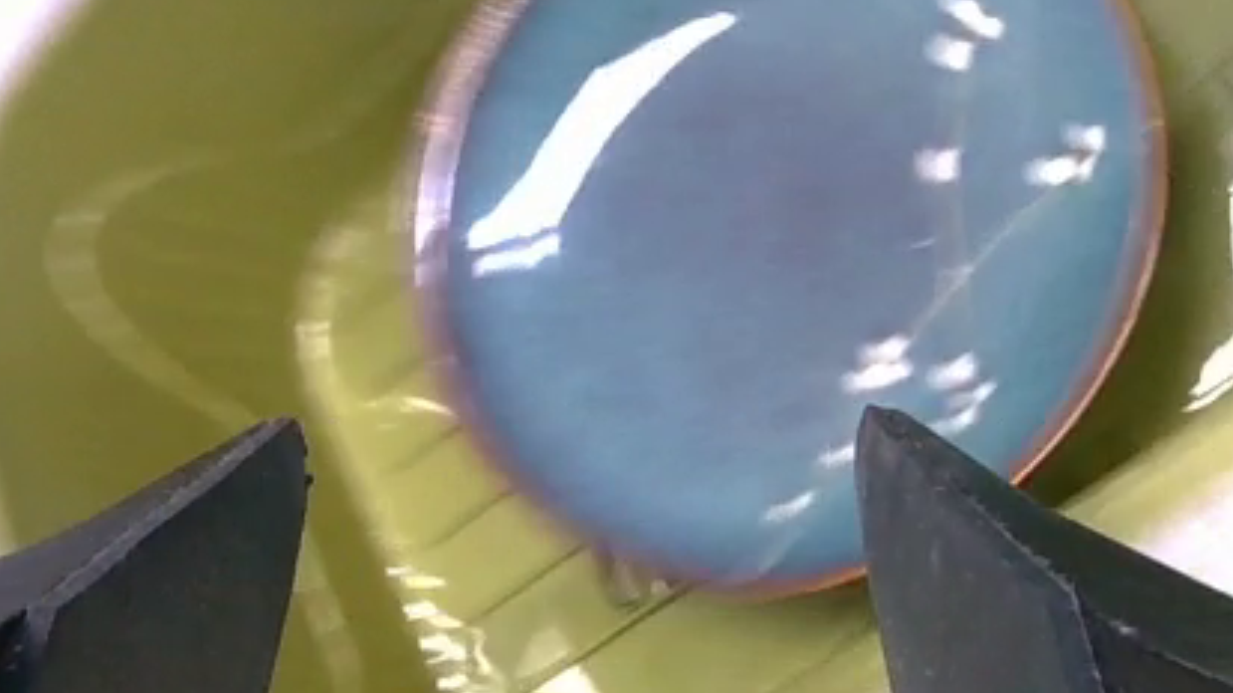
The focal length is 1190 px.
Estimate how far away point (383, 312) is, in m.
0.45
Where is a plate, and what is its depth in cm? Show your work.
Location: (804, 153)
Opposite edges: (458, 408), (1127, 2)
Apparent size = √((1127 - 458)² + (408 - 2)²) = 783 px
True size ≈ 21.9 cm
Distance = focal length · true size / apparent size = 1190 · 21.9 / 783 = 33.3 cm
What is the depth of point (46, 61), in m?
0.36
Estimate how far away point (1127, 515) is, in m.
0.18
